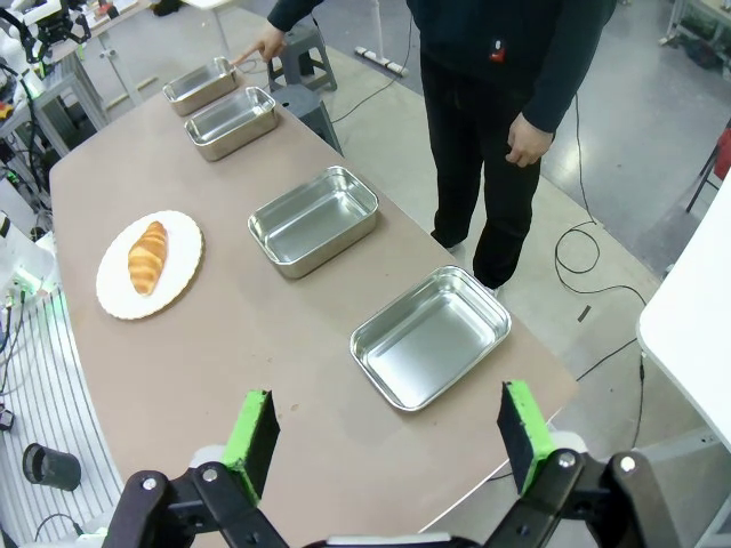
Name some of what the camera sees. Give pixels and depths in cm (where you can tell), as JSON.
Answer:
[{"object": "bread", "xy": [146, 257], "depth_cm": 62.5}, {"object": "container", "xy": [203, 83]}]

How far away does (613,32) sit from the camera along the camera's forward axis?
263.0cm

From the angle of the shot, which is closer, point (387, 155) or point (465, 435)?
point (465, 435)

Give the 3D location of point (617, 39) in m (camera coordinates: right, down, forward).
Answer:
(2.098, -2.031, 2.564)

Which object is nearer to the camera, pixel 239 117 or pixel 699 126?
pixel 239 117

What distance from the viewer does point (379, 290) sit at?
595 mm

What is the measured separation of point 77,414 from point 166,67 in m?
3.28

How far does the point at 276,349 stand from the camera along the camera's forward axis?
1.846ft

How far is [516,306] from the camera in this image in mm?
1516

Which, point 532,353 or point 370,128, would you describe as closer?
point 532,353

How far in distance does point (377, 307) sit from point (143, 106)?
0.91 metres

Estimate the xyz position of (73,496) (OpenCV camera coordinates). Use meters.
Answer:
(-0.577, 0.421, 0.587)

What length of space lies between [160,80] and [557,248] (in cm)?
316.3

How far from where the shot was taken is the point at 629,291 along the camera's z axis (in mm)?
1482

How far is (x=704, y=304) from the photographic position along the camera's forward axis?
519 mm

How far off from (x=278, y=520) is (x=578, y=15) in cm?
89.1

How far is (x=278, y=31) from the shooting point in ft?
2.81

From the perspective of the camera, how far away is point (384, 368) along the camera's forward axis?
537mm
